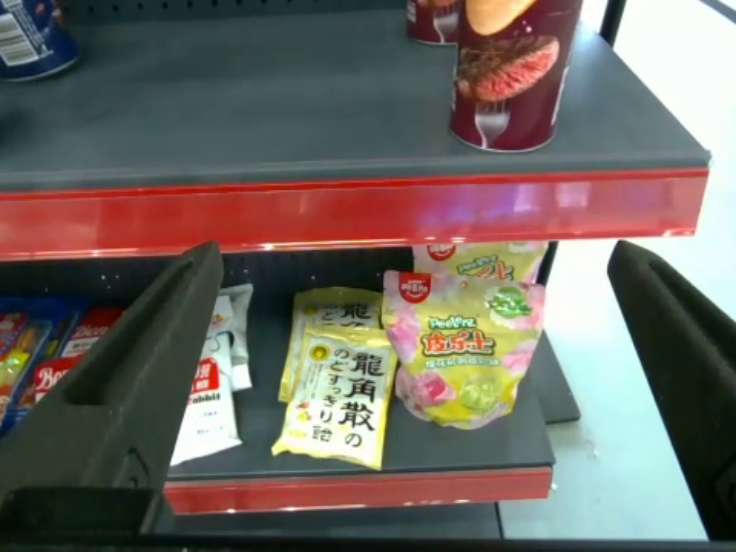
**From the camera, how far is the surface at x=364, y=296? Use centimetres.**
75.2 centimetres.

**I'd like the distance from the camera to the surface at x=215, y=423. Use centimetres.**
62.0 centimetres.

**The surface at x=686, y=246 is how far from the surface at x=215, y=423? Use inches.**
62.4 inches.

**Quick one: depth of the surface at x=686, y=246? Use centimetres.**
160.6 centimetres.

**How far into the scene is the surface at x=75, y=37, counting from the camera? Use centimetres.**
47.7 centimetres.

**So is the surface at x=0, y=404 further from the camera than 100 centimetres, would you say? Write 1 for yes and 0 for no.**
0

